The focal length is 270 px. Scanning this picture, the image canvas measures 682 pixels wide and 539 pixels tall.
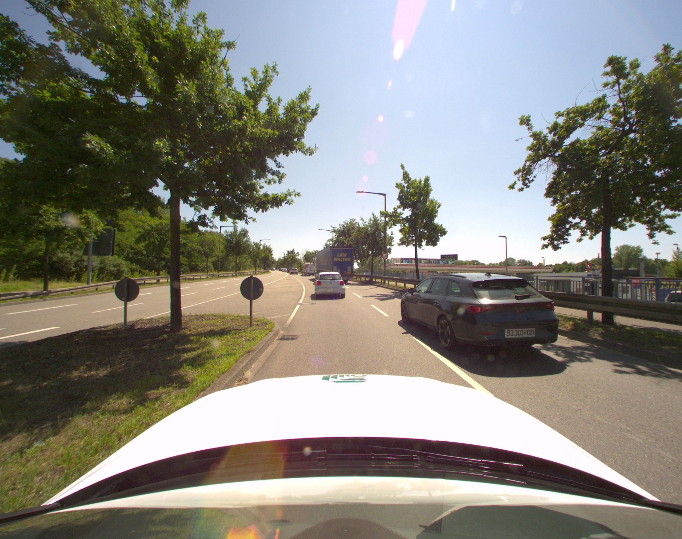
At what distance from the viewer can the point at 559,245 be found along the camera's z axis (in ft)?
27.2

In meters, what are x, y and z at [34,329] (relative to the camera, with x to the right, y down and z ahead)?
(-8.62, 1.68, 7.70)

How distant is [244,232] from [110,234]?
31044 millimetres

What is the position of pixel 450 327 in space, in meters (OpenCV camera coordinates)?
(2.03, 1.06, 5.07)

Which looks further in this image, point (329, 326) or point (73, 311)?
point (73, 311)

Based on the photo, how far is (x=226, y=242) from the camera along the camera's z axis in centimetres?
5199

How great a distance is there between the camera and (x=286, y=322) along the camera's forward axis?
27.9 feet

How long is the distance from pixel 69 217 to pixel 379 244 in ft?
78.1

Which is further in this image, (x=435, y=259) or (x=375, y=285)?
(x=435, y=259)

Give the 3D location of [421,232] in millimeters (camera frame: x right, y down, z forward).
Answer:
(5114, -2307, 17362)

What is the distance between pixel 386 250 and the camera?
3090cm

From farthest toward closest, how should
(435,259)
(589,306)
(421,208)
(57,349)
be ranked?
(435,259)
(421,208)
(589,306)
(57,349)

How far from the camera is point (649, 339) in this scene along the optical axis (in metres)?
4.71

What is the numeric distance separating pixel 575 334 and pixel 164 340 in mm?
8617

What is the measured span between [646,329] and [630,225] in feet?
12.6

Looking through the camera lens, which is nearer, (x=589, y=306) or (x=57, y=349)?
(x=57, y=349)

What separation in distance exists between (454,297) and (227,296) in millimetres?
14875

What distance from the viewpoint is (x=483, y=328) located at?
4.26m

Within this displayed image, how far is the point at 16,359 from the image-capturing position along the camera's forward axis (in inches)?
180

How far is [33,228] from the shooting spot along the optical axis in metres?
14.7

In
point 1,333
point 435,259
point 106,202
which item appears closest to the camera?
point 106,202

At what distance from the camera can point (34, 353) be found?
478cm

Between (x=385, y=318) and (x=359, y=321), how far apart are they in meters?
0.95
